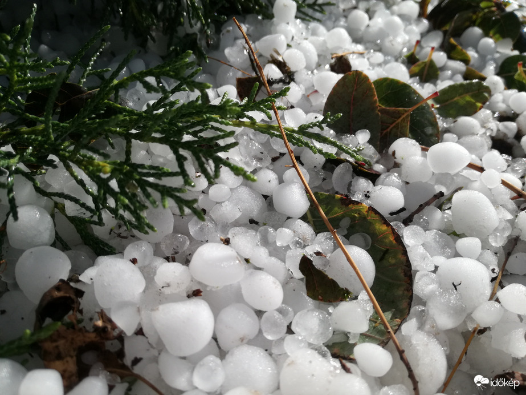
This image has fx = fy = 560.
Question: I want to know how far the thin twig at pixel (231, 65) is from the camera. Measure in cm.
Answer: Estimated at 19.6 centimeters.

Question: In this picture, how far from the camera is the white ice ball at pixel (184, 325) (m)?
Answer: It's 0.124 meters away.

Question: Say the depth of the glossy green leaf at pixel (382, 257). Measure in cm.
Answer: I'd estimate 14.9 centimeters.

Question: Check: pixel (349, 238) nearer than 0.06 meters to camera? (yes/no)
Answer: No

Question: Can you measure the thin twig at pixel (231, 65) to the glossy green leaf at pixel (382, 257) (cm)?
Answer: I'd say 8.8 centimeters.

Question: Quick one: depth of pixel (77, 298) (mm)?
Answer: 131 millimeters.

